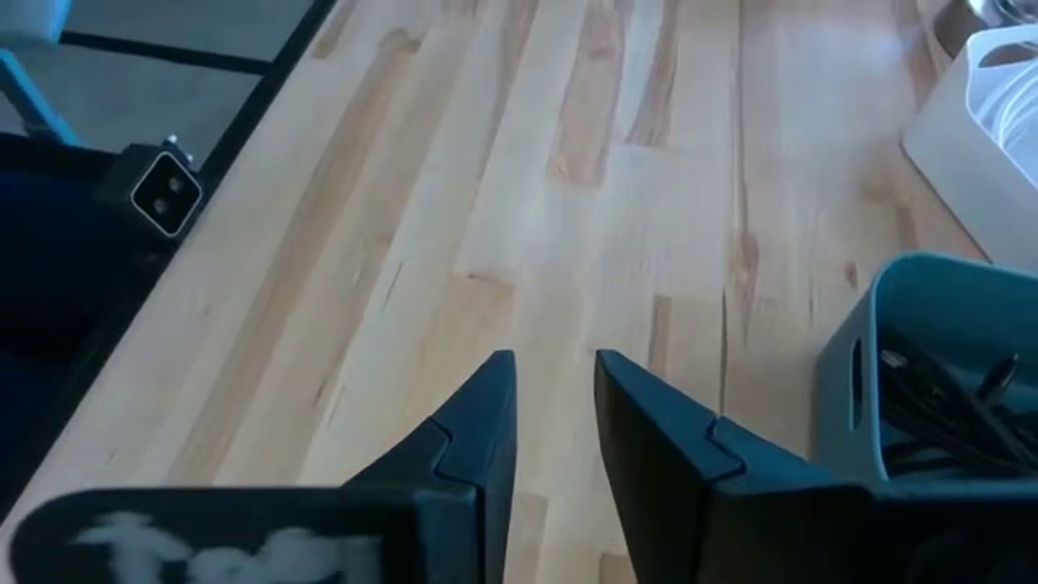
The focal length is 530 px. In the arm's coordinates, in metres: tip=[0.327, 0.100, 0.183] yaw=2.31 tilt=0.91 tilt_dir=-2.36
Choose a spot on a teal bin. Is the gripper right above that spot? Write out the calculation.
Teal bin: at (957, 302)
Spot straight below the gripper: (556, 518)
Gap right in the picture ≈ 0.212 m
Gap up in the picture ≈ 0.096 m
Picture right, in the arm's axes = (cos(yaw), sin(yaw)) = (cos(2.31), sin(2.31)) = (-0.674, 0.739)
Picture up, in the arm's axes = (-sin(yaw), cos(yaw)) = (-0.739, -0.674)
Move = gap right · picture right + gap up · picture up = 0.212 · (-0.674, 0.739) + 0.096 · (-0.739, -0.674) = (-0.214, 0.092) m
New position = tip + move = (0.327, 0.100) + (-0.214, 0.092) = (0.113, 0.192) m
Length of the move = √((-0.214)² + 0.092²) = 0.233 m
Lined up (within 0.02 m)? 0.233 ≥ 0.02, so no
